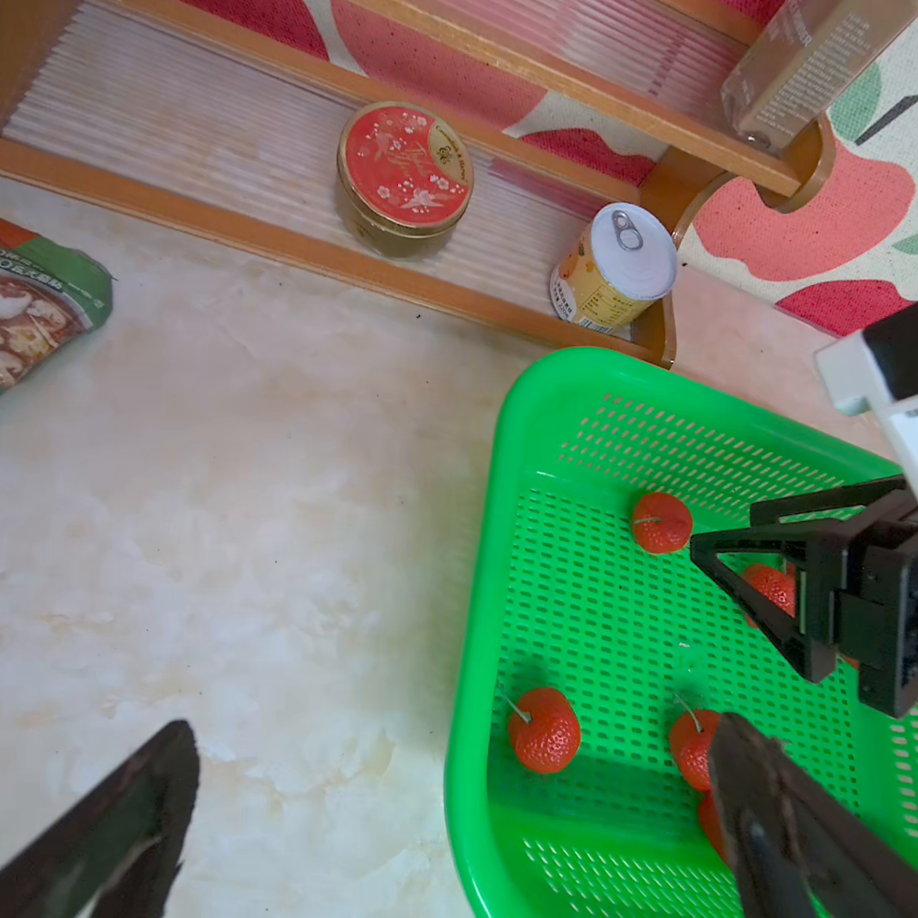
1. Quick check: width of the can at [407, 174]? No need to be exact.
I'd put it at 97 mm.
2. In this picture, how far from the camera is the can at [407, 174]? No need to be exact.
It's roughly 361 mm from the lens.
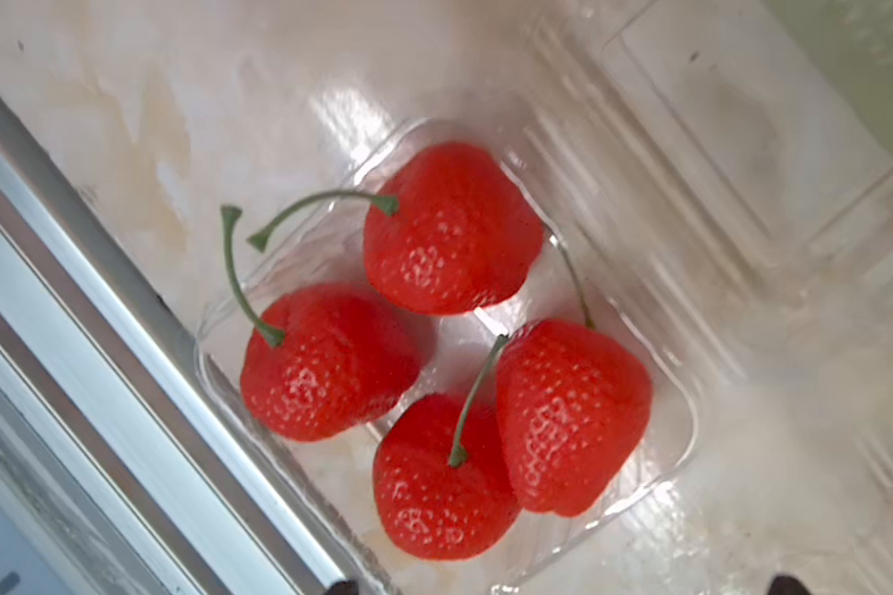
3. Quick check: width of the small glossy red strawberry at [575, 389]? No need to be exact.
I'd put it at 36 mm.
4. In this picture, how far from the camera is the small glossy red strawberry at [575, 389]? No need to be exact.
It's roughly 159 mm from the lens.
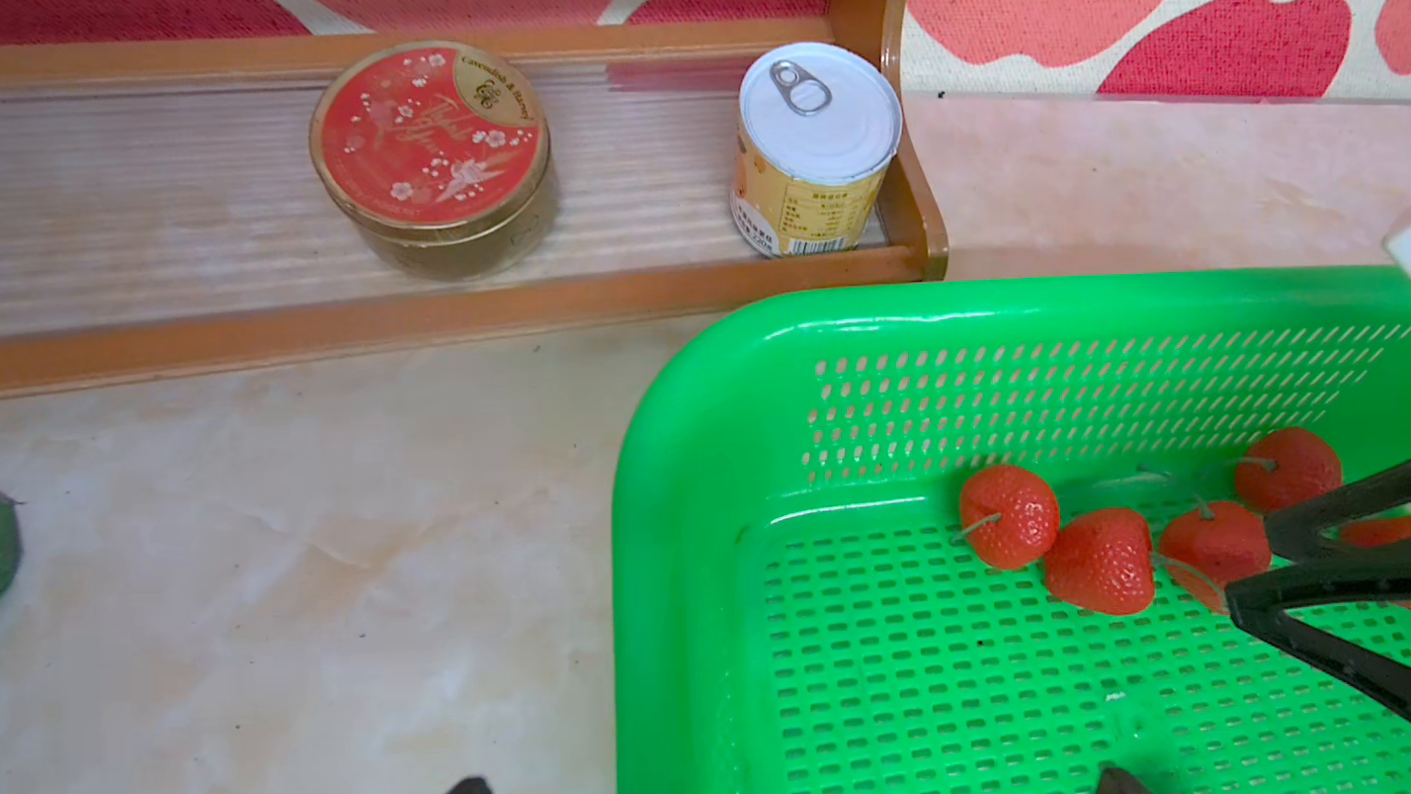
5. In this picture, how far from the camera is the green basket at [877, 714]? No need to be exact.
It's roughly 250 mm from the lens.
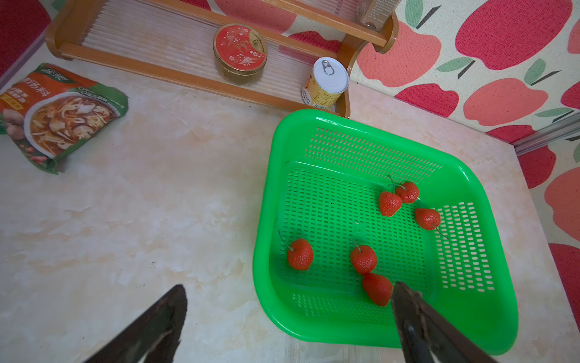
6. In this picture, how far from the camera is the crinkled soup packet at [57, 106]? No need to be exact.
It's roughly 272 mm from the lens.
